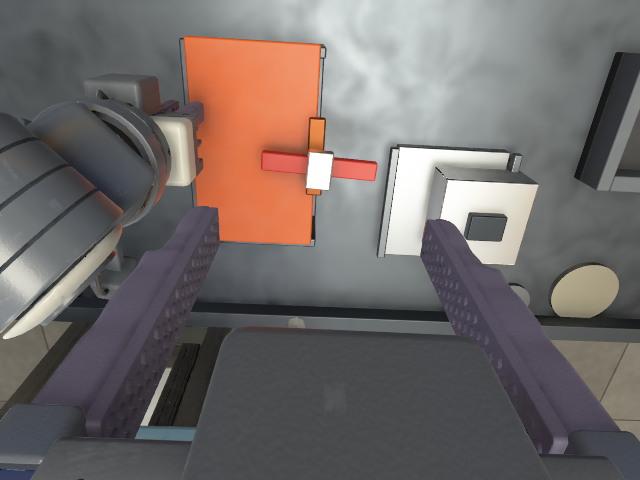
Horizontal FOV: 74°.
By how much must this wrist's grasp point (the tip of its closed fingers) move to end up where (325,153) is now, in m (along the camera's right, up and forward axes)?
(0.004, 0.075, 0.215)

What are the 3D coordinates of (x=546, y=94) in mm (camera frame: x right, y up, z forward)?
(252, 162, 470)

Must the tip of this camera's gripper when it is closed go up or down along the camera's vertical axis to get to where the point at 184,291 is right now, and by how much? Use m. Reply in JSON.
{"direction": "down", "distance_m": 0.018}

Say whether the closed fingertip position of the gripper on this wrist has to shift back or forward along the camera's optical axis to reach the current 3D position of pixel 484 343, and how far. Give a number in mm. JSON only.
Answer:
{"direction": "back", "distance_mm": 62}

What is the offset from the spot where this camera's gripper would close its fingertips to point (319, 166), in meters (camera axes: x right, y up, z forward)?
(-0.001, 0.064, 0.219)

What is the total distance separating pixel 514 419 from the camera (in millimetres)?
40

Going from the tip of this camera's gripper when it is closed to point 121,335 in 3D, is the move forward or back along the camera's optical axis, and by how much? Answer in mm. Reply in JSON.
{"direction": "back", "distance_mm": 75}

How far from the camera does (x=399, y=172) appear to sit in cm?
49.3

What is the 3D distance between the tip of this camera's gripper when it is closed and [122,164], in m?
0.11

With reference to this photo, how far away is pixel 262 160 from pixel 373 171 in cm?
10.5

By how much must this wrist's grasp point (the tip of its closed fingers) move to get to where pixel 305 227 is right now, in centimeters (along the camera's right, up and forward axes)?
(-1.6, 1.0, 27.9)

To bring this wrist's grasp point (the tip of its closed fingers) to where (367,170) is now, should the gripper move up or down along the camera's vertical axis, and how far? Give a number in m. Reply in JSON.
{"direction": "up", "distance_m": 0.063}

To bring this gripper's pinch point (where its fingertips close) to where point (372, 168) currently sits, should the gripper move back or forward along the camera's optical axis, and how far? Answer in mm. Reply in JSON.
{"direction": "forward", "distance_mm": 232}

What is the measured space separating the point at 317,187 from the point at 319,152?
0.108 ft

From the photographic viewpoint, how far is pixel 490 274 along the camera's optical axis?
0.421 ft

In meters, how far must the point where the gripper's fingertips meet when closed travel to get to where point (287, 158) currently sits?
0.24

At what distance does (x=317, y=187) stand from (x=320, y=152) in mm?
33

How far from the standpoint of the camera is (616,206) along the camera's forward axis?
53.2 centimetres

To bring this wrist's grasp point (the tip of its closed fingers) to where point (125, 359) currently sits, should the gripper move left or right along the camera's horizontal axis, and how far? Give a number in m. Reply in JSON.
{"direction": "left", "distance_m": 0.041}

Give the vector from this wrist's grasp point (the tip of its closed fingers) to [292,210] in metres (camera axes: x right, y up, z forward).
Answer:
(-0.029, 0.027, 0.271)
